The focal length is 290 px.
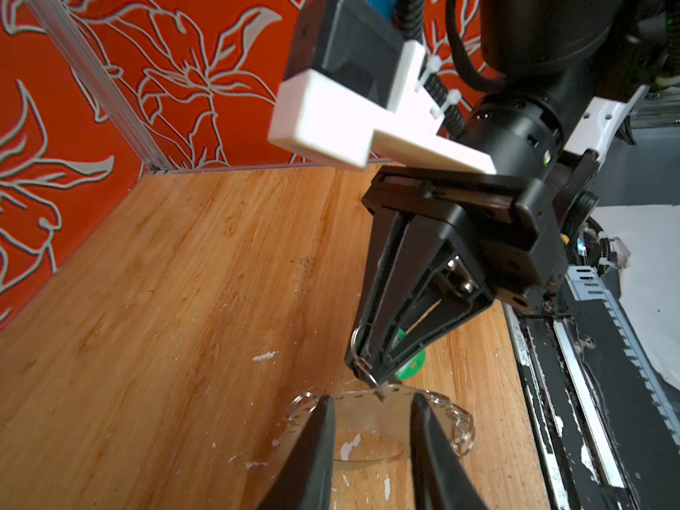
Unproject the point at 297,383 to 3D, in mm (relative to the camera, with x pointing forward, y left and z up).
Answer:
(340, 47, -138)

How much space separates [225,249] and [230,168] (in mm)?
303

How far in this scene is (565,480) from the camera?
0.240m

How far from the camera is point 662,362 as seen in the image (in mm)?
271

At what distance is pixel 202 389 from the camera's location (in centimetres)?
35.9

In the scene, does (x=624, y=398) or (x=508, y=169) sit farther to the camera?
(x=624, y=398)

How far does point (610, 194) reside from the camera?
16.38 inches

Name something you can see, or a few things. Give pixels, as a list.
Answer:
- green key [412, 366]
- split ring [358, 348]

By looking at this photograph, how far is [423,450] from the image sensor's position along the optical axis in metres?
0.071

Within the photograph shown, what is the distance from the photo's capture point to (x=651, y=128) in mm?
493

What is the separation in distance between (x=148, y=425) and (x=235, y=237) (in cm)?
26.7

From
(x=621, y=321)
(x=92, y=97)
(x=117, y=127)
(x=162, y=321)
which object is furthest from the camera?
(x=117, y=127)

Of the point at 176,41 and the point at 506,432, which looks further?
the point at 176,41

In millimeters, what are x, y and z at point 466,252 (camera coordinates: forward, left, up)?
(126, -59, 1)

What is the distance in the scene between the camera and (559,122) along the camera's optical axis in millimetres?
136

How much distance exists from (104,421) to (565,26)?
51.3cm

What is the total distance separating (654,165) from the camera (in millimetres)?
437

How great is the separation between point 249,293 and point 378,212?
0.324 m
